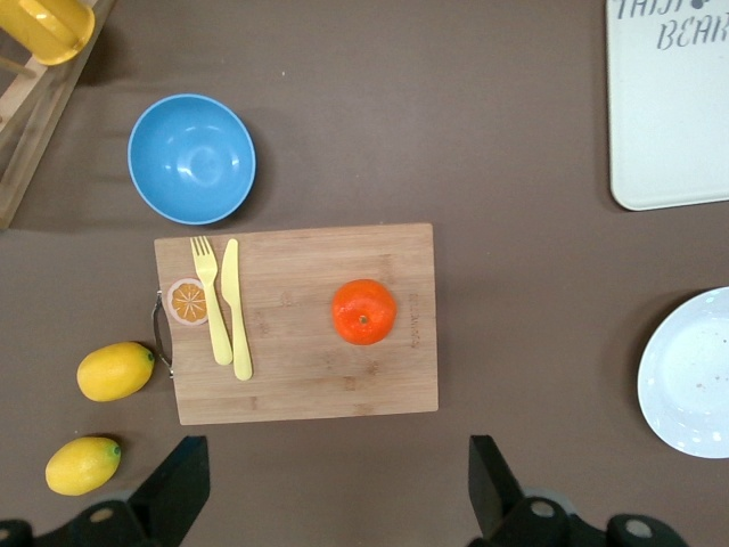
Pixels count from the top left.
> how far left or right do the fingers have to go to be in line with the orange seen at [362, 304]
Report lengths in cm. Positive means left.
-0.4
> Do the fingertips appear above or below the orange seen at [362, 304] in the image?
below
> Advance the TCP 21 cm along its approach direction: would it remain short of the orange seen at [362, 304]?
yes
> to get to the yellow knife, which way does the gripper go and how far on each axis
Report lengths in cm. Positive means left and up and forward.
[15.4, 3.3, 36.2]
